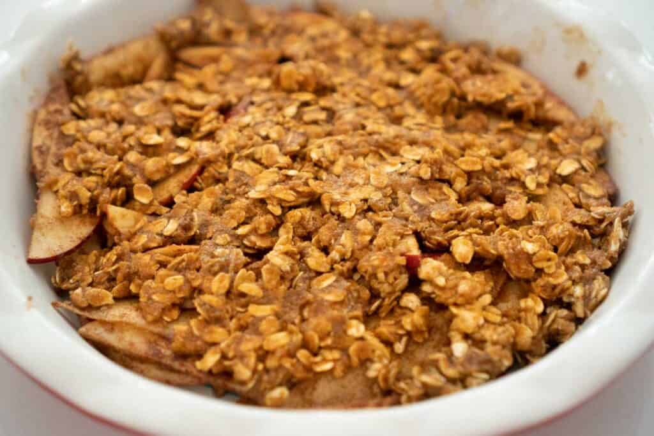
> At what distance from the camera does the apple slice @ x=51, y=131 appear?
Approximately 16.8 inches.
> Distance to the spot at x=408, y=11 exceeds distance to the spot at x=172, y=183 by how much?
Approximately 3.3 inches.
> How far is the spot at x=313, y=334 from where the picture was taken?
Approximately 14.0 inches.
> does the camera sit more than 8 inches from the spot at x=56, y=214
Yes.
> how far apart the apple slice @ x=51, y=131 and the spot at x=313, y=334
Approximately 5.9 inches.
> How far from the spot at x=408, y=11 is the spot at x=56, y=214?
Approximately 7.7 inches.
